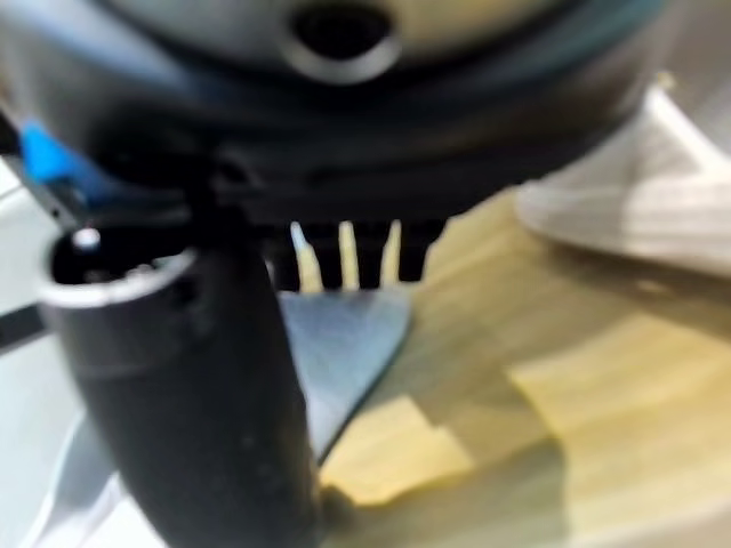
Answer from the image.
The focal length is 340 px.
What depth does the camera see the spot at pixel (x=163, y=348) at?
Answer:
Around 4.7 centimeters.
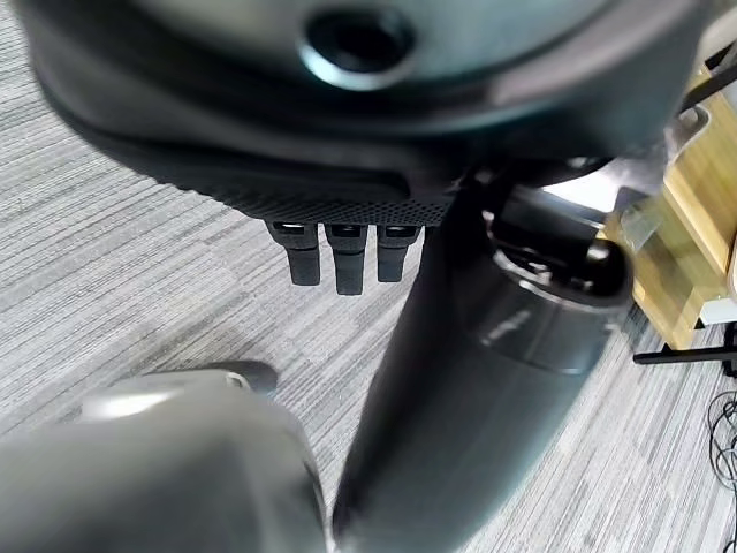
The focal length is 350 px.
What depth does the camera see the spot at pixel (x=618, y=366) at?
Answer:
Around 89.7 centimeters.
